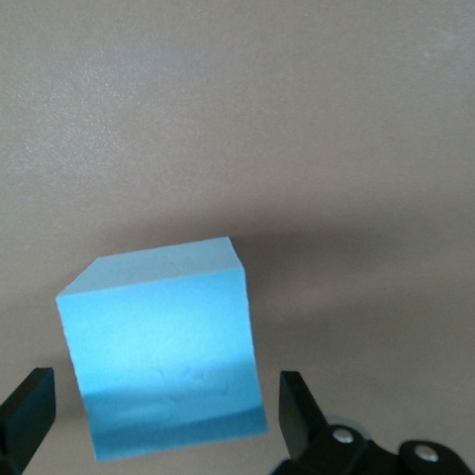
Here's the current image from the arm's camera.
### Give me the fingertip distance to the blue block. Answer in mm. No need to be exact.
52mm

